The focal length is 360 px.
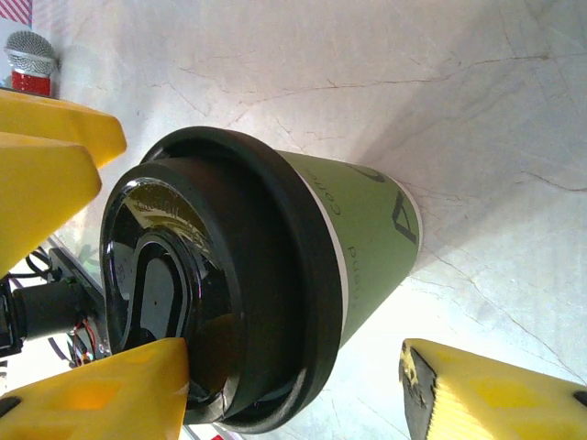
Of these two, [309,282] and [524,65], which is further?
[524,65]

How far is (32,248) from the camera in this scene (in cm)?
9.2

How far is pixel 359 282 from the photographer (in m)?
0.104

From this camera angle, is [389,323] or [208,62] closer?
[389,323]

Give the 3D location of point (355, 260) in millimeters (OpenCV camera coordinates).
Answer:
(19, 11, 102)

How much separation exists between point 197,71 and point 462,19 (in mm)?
190

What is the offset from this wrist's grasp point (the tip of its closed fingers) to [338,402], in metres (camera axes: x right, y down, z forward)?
(0.028, 0.072, 0.119)

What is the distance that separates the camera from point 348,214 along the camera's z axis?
10.7 cm

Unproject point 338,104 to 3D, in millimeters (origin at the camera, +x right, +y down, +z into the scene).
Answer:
(27, -65, 199)

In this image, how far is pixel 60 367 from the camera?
516mm

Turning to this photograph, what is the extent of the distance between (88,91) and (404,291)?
0.401 meters

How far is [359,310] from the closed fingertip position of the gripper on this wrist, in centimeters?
2.6

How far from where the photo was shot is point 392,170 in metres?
0.182

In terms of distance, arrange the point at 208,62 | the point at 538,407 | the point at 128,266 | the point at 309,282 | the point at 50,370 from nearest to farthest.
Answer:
the point at 538,407 < the point at 309,282 < the point at 128,266 < the point at 208,62 < the point at 50,370

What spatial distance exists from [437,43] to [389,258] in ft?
0.350

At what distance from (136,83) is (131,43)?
0.129 ft

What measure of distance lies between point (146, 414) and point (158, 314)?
34 mm

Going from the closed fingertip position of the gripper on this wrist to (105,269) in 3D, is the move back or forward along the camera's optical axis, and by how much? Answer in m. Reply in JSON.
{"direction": "forward", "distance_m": 0.027}

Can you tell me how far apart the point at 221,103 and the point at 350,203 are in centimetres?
18.1

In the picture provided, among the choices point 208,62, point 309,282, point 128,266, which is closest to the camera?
point 309,282

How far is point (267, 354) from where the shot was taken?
7.8 cm

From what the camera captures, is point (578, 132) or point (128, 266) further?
point (578, 132)

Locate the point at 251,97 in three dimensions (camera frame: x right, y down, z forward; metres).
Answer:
(-0.025, -0.083, 0.241)

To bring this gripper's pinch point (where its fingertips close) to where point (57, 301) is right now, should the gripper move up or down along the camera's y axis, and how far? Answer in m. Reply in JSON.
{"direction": "down", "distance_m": 0.055}

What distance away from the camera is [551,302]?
14.3 cm

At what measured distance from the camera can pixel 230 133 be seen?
0.097 metres

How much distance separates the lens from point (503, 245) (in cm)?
15.2
